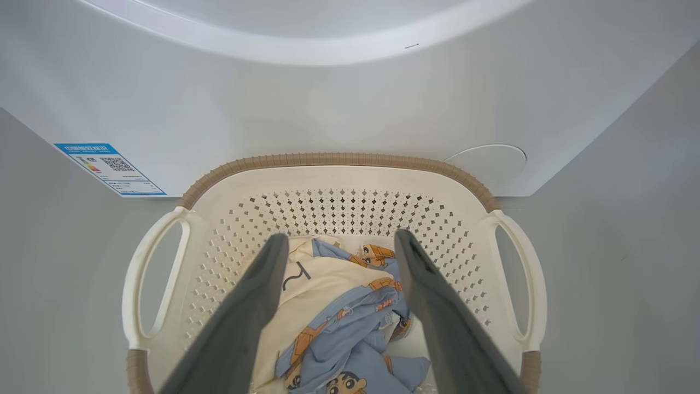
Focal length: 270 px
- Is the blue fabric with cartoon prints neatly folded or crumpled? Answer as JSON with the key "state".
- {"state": "crumpled"}
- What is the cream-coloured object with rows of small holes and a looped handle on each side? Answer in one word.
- Basket
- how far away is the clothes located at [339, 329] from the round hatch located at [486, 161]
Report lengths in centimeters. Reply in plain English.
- The distance is about 25 centimeters.
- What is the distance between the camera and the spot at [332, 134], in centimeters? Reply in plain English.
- Its depth is about 28 centimeters.
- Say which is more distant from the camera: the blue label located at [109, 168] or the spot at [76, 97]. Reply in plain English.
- The blue label located at [109, 168] is the farther one.
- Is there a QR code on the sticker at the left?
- Yes, the sticker at the left has a QR code on it.
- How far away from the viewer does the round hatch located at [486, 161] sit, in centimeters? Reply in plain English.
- It's roughly 32 centimeters from the lens.
